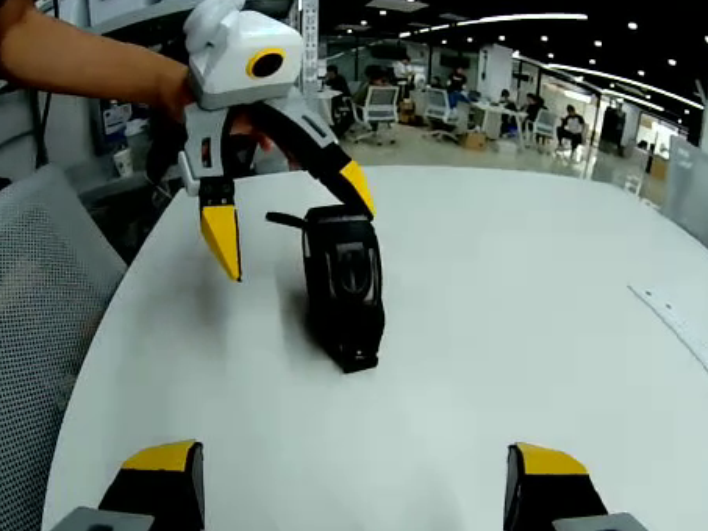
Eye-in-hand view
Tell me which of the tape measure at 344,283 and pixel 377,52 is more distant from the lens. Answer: pixel 377,52
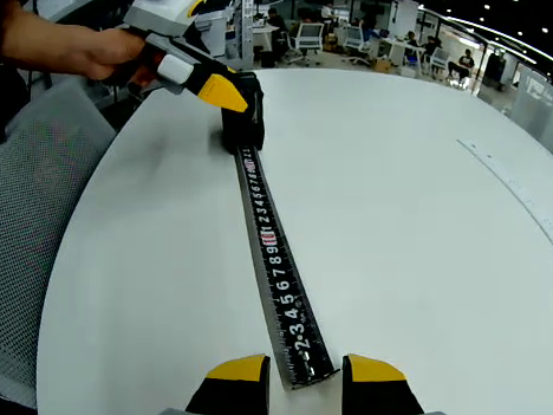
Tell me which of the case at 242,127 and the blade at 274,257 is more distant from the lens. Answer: the case
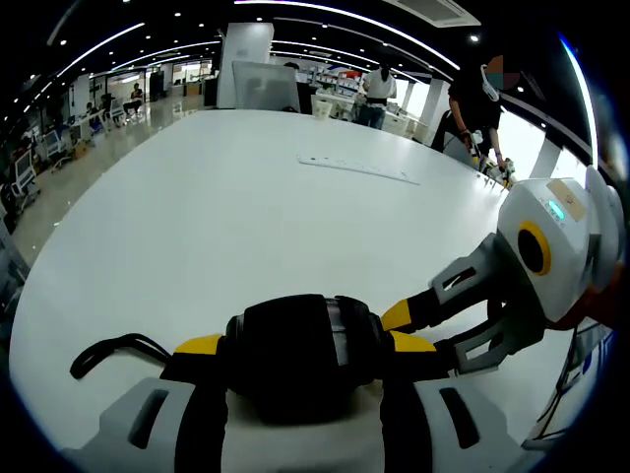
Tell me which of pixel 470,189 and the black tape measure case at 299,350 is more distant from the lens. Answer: pixel 470,189
